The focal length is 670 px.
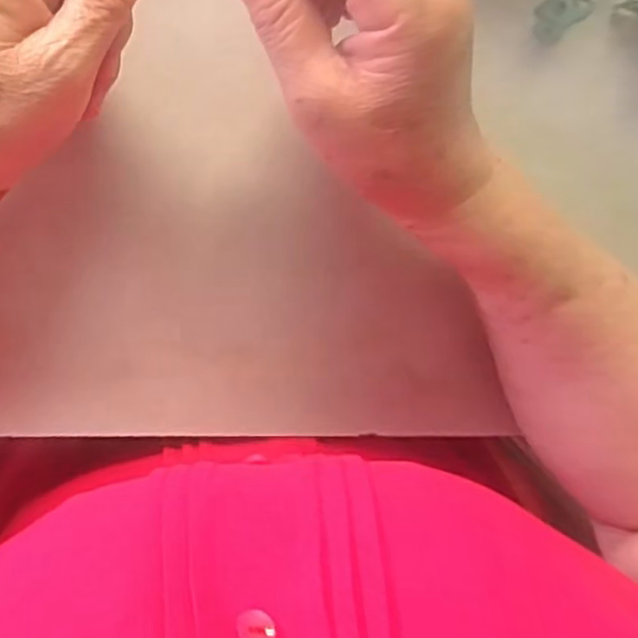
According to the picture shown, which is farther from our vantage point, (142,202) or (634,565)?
(634,565)

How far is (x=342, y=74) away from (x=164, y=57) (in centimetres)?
12.0

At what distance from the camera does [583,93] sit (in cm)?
36.5

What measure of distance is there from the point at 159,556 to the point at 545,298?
18.1 cm

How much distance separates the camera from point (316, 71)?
9.53 inches

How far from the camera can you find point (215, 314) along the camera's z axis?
0.348 metres

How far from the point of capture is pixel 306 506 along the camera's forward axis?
0.839 ft

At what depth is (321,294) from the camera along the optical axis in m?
0.359

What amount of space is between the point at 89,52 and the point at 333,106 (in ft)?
0.310

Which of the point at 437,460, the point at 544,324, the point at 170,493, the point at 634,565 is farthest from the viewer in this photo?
the point at 437,460

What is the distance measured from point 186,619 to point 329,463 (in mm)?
76

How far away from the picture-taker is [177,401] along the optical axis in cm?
35.8

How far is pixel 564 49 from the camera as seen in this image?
0.357m

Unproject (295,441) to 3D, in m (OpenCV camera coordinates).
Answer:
(-0.017, 0.059, 0.373)

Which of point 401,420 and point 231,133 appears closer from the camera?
point 231,133

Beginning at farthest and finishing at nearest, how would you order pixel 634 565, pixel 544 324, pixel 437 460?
pixel 437 460 → pixel 634 565 → pixel 544 324

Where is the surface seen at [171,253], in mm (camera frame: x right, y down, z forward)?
(-77, -35, 337)

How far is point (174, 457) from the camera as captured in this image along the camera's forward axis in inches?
14.23

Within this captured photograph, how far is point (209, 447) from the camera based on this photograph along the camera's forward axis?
367 millimetres

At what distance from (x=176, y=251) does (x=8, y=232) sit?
0.280 feet

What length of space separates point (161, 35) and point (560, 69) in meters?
0.208

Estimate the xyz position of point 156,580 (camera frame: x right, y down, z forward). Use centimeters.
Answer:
(-5.5, 8.1, 22.9)

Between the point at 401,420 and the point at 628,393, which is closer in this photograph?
the point at 628,393
